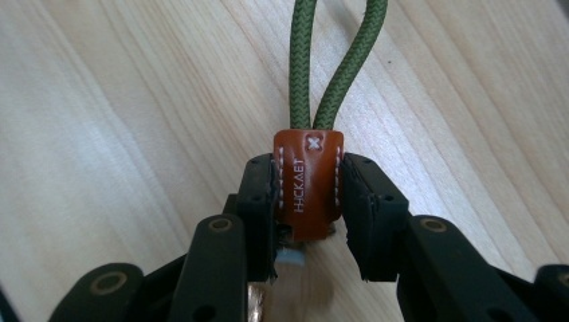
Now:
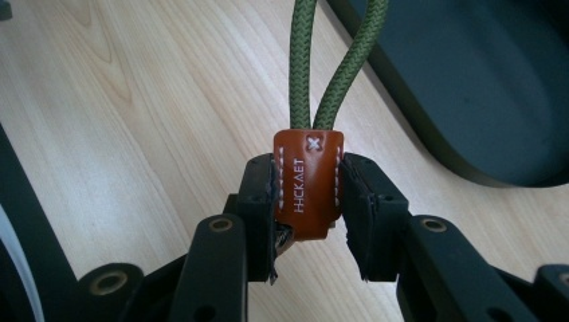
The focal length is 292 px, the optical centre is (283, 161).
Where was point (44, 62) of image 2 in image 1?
out of view
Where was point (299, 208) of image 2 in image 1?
moved
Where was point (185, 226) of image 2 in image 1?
[180, 213]
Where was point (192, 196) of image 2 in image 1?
[189, 163]
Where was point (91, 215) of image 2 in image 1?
[21, 195]
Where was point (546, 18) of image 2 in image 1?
out of view
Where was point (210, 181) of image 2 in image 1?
[219, 137]
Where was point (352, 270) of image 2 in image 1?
hidden
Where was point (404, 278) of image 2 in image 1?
on the gripper
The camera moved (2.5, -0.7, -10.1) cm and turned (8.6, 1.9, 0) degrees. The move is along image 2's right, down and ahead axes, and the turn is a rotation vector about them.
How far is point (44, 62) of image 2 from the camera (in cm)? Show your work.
Same point in image 1: out of view, so can't triangulate
Depth by eye ≈ 24.2 cm
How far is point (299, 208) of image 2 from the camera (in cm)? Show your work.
Same point in image 1: it moved, so can't triangulate
Depth by eye ≈ 9.6 cm
